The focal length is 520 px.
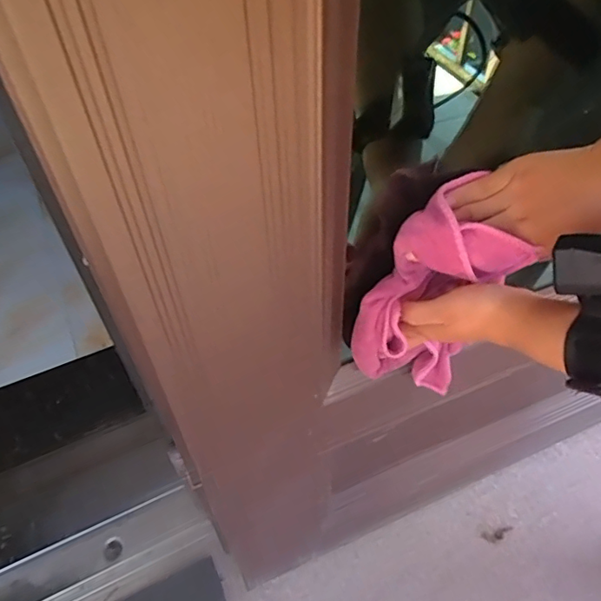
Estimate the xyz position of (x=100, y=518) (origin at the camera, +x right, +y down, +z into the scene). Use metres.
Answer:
(-0.334, 0.363, 0.863)

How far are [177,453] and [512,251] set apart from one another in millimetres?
438

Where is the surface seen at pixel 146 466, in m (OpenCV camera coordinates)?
(-0.277, 0.299, 0.931)

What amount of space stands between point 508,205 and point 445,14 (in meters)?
0.483

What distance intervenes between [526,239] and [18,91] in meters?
0.354

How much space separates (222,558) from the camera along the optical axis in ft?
2.811

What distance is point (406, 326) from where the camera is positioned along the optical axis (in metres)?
0.384

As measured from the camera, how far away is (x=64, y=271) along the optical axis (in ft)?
4.325

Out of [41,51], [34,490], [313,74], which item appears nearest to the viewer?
[313,74]

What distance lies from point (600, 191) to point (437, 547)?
718mm

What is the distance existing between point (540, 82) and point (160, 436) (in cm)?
86.6

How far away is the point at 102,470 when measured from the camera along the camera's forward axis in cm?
93.4

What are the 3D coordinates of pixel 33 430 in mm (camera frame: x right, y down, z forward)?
(-517, 251, 1001)

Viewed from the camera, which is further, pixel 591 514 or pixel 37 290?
pixel 37 290

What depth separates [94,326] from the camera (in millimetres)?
1213

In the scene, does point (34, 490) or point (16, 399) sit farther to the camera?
point (16, 399)

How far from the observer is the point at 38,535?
840 millimetres

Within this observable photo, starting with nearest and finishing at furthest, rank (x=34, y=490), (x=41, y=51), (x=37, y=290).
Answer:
(x=41, y=51) < (x=34, y=490) < (x=37, y=290)

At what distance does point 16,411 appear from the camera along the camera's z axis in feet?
3.407

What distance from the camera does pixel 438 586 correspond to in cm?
83.0

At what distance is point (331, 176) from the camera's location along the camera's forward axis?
29.9 cm

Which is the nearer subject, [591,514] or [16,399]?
[591,514]

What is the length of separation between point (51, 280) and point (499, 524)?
112.8 centimetres
